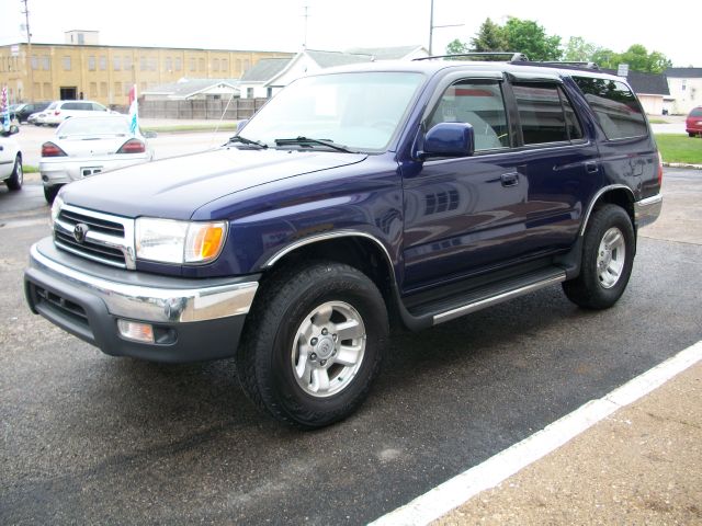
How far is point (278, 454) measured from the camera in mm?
3514

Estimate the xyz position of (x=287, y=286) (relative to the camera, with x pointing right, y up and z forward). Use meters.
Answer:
(-0.31, -0.12, 3.53)

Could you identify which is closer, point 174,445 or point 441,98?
point 174,445

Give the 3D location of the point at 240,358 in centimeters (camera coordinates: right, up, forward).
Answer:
(-54, -47, 353)

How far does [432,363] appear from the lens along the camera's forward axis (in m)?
4.74

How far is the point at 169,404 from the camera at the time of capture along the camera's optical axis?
4.07 metres

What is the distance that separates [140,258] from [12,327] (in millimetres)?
2546

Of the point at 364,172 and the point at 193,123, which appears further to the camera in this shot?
the point at 193,123

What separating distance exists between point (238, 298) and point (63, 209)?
4.48 feet

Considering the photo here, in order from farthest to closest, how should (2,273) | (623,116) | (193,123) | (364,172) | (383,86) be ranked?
(193,123) → (2,273) → (623,116) → (383,86) → (364,172)

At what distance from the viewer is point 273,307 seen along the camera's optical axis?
3459 mm

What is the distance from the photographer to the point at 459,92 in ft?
15.0

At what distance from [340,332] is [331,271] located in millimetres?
360

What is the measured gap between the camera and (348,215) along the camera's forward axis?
3719mm

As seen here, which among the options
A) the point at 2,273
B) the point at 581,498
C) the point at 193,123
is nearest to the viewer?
the point at 581,498

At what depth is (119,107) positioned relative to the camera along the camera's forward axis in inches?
2692

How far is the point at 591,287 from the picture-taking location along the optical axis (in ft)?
18.4

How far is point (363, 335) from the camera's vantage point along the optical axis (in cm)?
390

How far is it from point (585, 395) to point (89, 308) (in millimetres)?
2778

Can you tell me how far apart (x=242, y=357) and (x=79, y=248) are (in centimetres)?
111

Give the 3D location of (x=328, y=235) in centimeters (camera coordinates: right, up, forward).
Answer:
(-11, 14, 365)

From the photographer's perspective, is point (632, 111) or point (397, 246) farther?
point (632, 111)

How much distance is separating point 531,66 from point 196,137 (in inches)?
1118
